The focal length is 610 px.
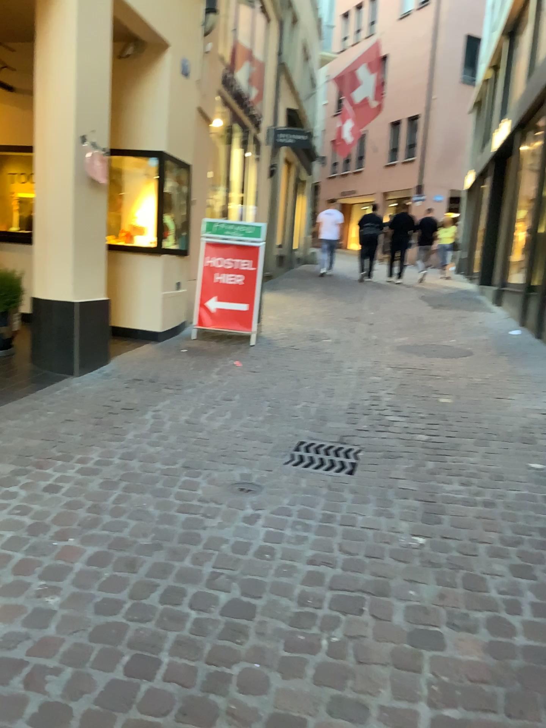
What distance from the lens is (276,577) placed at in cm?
208

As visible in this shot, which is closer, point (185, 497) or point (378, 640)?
point (378, 640)

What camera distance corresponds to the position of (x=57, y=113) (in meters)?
4.09

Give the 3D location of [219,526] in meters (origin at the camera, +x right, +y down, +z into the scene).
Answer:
(-0.21, 0.67, 2.40)

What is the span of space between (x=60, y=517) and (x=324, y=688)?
49.0 inches

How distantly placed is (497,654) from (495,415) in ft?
7.89

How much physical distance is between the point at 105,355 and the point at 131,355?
0.30 m

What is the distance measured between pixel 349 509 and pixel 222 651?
1.03m

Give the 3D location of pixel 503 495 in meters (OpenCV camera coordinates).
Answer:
(1.05, 0.63, 2.76)

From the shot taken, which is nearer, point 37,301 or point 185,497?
point 185,497

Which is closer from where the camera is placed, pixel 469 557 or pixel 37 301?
pixel 469 557

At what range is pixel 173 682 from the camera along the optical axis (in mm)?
1584

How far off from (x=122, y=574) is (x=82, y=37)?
3.58m

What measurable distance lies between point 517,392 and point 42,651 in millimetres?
3792

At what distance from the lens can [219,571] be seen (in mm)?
2090

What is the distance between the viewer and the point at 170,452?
3107 mm

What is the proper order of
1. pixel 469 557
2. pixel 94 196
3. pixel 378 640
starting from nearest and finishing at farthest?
pixel 378 640
pixel 469 557
pixel 94 196

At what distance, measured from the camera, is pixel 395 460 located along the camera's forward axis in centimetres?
318

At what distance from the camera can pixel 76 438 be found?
125 inches

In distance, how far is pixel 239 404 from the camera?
4.01 m

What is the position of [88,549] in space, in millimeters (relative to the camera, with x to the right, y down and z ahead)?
(-650, 682, 2145)

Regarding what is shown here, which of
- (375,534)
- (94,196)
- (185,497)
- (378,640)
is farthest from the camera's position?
(94,196)

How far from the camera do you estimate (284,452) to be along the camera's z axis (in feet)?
10.6
